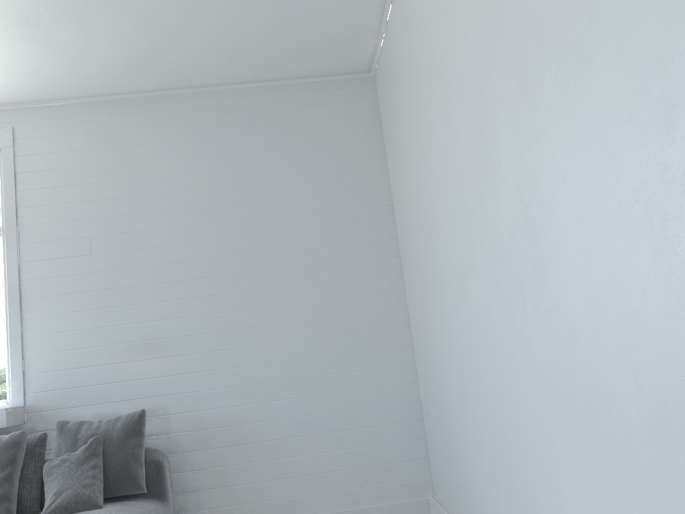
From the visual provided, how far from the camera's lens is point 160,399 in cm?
463

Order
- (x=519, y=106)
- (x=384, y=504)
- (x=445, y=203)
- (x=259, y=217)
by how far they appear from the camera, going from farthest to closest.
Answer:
(x=259, y=217) → (x=384, y=504) → (x=445, y=203) → (x=519, y=106)

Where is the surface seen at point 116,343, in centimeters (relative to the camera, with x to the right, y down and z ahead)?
(-178, 60, 467)

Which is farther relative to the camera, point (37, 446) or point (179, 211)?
point (179, 211)

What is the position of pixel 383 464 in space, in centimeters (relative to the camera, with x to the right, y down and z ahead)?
(32, 155, 466)

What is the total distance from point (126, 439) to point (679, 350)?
12.1ft

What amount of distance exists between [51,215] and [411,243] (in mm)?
2911

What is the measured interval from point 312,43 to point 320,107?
2.10 feet

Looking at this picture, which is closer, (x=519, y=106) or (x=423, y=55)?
(x=519, y=106)

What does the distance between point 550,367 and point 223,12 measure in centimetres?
322

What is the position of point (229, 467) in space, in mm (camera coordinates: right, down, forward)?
(-870, 1540, 4576)

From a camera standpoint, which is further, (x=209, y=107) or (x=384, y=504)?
(x=209, y=107)

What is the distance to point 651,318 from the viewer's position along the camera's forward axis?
1493mm

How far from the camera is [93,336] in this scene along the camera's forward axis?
15.3 feet

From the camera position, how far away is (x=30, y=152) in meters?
4.88

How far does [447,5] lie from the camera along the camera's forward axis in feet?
9.42

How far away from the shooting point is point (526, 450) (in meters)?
2.48

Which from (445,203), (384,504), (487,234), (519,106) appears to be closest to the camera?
(519,106)

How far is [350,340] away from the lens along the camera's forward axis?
15.7ft

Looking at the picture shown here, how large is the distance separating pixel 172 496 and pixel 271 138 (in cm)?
291

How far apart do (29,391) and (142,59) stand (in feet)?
8.83

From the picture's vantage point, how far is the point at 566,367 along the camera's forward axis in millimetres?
2017

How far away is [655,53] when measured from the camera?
4.47 ft
